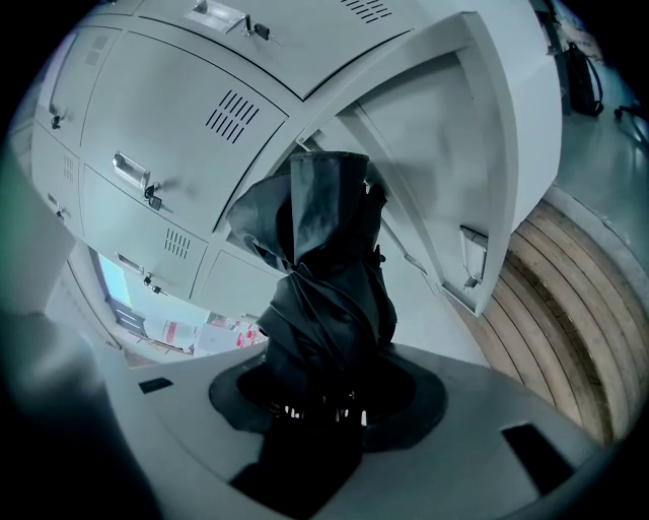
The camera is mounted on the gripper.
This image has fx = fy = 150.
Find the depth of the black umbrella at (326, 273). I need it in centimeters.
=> 9.6 centimeters
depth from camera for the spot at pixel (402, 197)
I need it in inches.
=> 6.8 inches
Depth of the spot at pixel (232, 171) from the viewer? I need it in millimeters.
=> 223 millimeters
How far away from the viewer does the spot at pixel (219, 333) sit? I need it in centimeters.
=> 123.6 centimeters
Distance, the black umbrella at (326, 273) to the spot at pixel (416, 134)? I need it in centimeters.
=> 11.0 centimeters
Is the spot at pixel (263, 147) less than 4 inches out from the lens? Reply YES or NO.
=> NO
